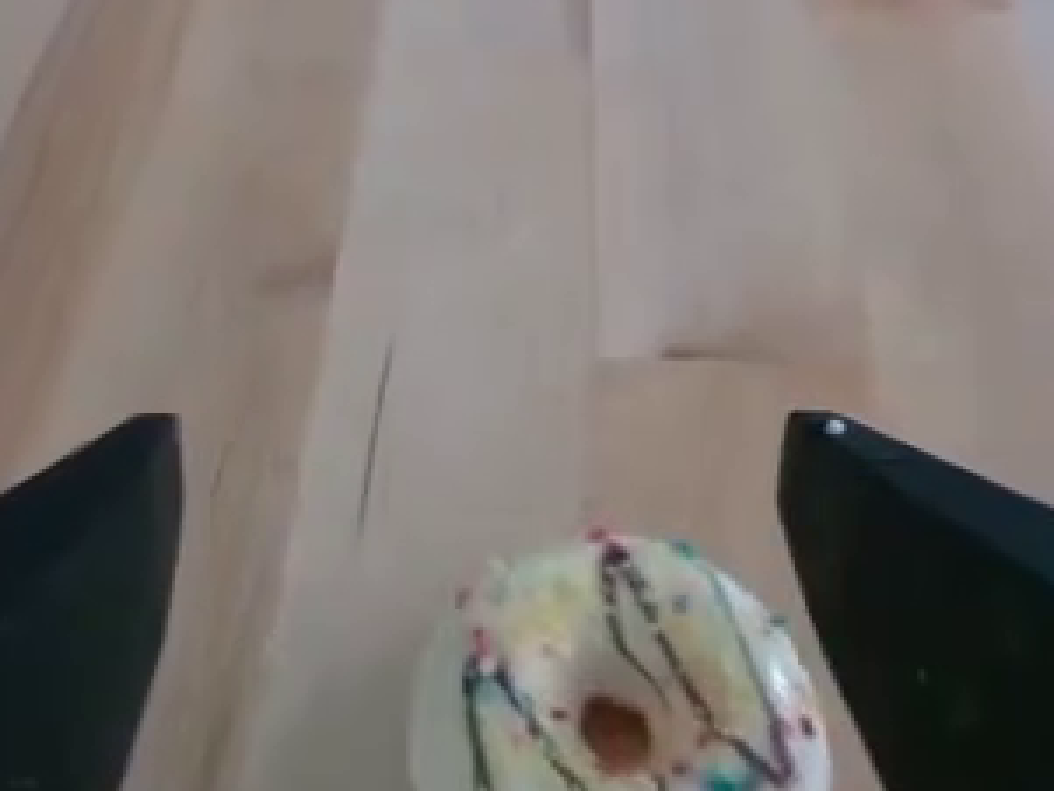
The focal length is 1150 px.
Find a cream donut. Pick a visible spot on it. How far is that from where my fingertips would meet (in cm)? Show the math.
Where the fingertips would meet: at (509, 476), depth ~ 10.9 cm
Cream donut: at (621, 764), depth ~ 12.7 cm
Forward = object depth - fingertip depth = 12.7 - 10.9 = 1.8 cm
Right of the fingertips ~ 1.4 cm
Down from the fingertips ~ 3.5 cm
Distance = sqrt(forward**2 + right**2 + down**2) = sqrt(1.8**2 + 1.4**2 + 3.5**2) = 4.2 cm
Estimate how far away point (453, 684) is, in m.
0.135
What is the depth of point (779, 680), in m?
0.131
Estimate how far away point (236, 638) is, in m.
0.162
